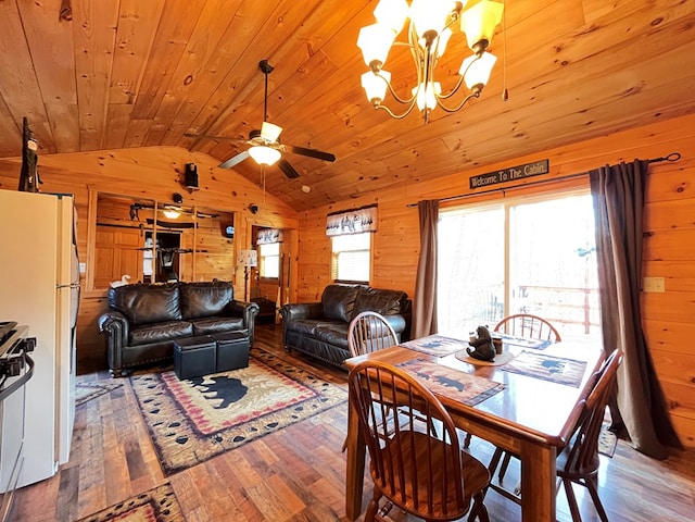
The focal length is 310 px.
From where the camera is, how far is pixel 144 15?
5.82ft

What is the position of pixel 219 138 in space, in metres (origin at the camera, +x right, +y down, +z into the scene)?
(-1.09, -1.04, 2.61)

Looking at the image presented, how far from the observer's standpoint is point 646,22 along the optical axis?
69.4 inches

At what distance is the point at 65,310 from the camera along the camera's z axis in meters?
1.79

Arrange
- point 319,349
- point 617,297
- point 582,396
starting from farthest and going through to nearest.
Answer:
point 319,349 → point 617,297 → point 582,396

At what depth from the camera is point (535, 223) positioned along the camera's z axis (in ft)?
10.1

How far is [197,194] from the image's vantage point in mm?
4895

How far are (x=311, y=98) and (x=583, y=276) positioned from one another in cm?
311

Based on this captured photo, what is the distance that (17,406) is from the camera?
1522 mm

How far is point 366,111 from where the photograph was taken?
3.04m

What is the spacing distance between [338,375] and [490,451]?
1732mm

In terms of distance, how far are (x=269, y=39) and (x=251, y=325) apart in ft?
10.9

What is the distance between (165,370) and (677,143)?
203 inches

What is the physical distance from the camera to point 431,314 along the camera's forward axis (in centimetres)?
361

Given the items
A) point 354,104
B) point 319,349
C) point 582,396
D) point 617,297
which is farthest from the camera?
point 319,349

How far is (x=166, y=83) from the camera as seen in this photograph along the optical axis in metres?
2.64

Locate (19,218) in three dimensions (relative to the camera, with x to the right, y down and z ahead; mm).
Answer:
(-1776, -232, 1651)

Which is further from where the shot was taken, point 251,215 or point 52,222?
point 251,215

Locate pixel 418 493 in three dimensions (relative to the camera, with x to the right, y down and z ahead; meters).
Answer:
(0.26, 0.86, 1.13)

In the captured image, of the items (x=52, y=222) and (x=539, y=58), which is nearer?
(x=52, y=222)

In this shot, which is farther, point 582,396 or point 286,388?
point 286,388

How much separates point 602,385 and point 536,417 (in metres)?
0.29

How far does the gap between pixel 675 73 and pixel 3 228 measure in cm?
410
